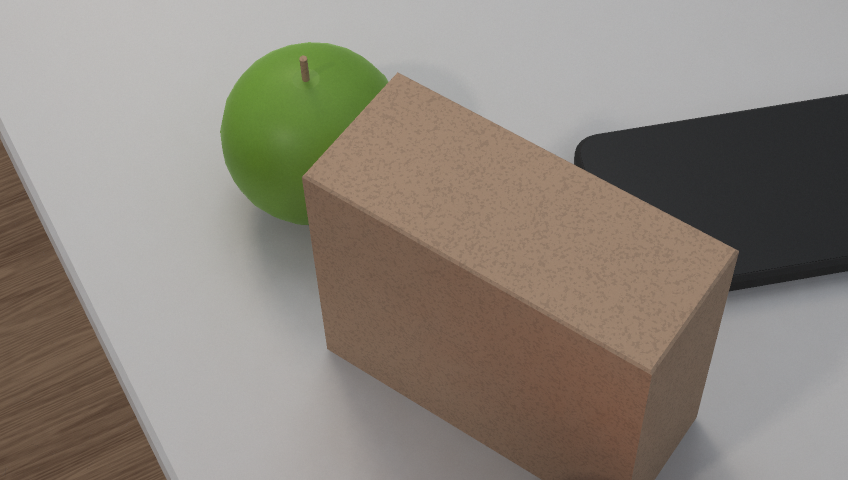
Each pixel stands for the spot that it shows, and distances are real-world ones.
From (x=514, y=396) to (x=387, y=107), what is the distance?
9.2cm

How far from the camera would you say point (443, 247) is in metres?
0.423

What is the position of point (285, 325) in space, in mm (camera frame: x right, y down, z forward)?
(-46, 29, 523)

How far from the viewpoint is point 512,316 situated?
1.386 feet

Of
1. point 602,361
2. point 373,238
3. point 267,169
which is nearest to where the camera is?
point 602,361

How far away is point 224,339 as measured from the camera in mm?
521

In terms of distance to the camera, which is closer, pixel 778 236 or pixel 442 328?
pixel 442 328

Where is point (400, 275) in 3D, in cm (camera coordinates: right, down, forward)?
(-0.7, 1.0, 44.5)

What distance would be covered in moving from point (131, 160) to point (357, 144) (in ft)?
0.487

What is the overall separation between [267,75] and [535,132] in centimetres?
10.7

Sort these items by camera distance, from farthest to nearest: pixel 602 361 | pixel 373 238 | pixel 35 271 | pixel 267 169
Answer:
1. pixel 35 271
2. pixel 267 169
3. pixel 373 238
4. pixel 602 361

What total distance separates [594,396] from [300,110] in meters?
0.142

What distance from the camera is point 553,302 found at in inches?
16.23

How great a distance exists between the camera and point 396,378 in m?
0.500

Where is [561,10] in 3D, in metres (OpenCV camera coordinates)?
(0.053, -0.088, 0.600)

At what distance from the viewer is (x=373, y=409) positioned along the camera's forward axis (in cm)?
50.5

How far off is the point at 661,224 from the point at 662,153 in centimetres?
12.8

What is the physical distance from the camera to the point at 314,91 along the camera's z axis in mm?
506

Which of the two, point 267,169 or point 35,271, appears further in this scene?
point 35,271

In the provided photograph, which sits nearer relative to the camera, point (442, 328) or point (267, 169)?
point (442, 328)

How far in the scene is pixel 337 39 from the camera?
1.949 ft

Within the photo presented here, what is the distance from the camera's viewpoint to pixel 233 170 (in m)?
0.520

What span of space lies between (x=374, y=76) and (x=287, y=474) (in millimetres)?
133
